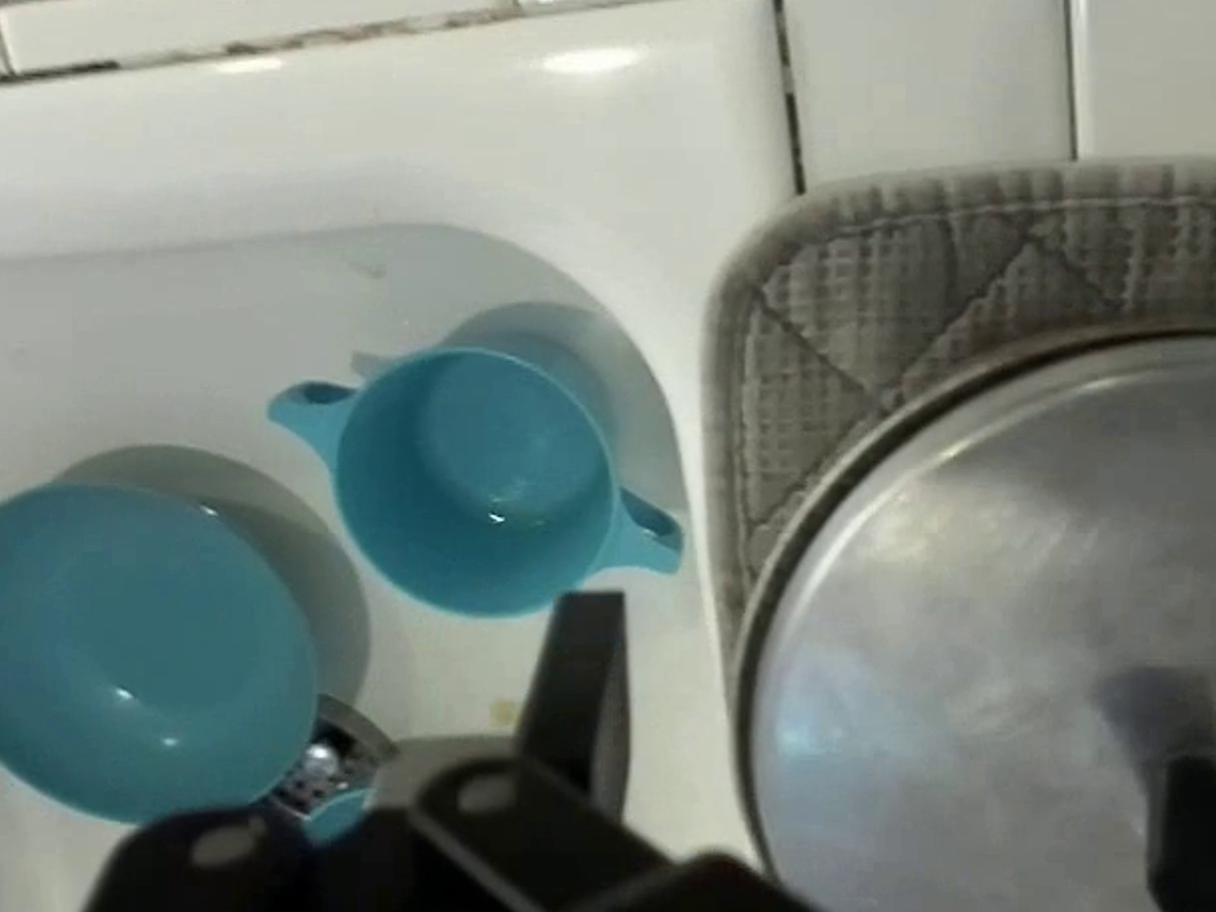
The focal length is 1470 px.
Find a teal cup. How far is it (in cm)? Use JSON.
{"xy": [491, 516], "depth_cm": 54.0}
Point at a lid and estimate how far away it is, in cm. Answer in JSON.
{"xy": [1088, 616], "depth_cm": 25.4}
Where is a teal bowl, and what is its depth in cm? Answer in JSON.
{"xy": [127, 660], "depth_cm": 57.7}
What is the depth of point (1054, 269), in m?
0.304
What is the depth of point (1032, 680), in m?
0.259
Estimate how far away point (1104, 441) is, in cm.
24.7
